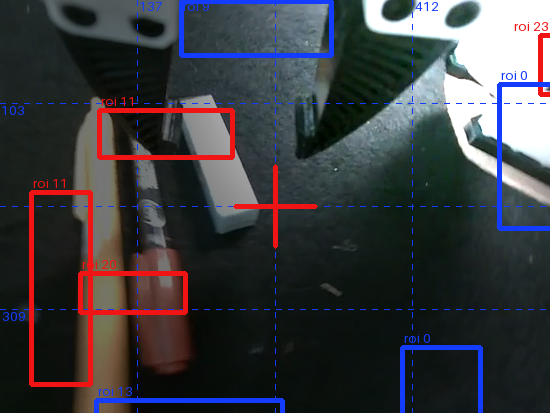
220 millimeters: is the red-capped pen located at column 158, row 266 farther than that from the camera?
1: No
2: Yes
1

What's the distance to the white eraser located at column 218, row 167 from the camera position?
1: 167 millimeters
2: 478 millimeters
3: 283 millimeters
1

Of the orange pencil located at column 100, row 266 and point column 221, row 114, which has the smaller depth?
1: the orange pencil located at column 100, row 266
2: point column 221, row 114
1

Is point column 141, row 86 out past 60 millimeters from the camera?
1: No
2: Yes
2

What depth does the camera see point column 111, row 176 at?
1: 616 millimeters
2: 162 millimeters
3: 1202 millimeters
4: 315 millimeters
2

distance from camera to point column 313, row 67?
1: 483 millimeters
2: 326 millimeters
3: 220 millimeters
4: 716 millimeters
3

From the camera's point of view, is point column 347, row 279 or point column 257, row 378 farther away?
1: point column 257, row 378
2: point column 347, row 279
2

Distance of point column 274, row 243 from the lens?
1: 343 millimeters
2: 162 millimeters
2

